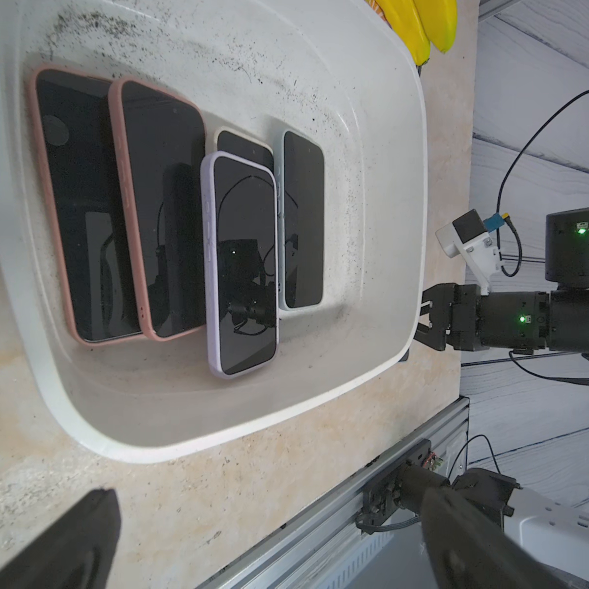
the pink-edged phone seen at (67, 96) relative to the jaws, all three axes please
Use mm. 100 left, then 102 up, then 139 forward
